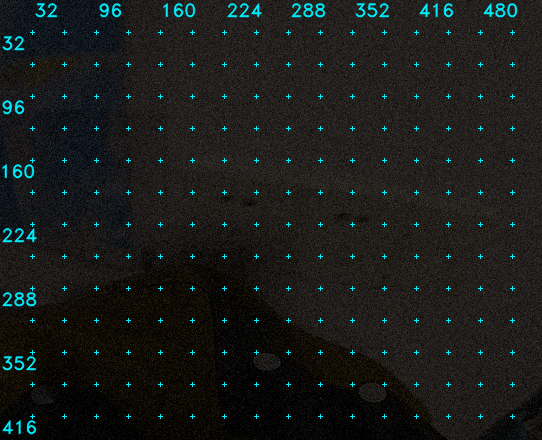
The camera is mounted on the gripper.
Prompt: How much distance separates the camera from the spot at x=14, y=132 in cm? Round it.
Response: 24 centimeters

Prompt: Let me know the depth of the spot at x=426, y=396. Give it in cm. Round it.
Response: 39 centimeters

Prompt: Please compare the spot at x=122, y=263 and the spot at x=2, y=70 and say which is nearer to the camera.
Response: the spot at x=2, y=70

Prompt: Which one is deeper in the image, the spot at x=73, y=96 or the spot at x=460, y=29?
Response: the spot at x=73, y=96

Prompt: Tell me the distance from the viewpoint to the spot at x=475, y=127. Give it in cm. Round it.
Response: 20 centimeters

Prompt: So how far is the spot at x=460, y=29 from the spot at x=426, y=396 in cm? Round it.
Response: 43 centimeters

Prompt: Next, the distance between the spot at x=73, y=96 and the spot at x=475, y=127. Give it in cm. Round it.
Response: 30 centimeters

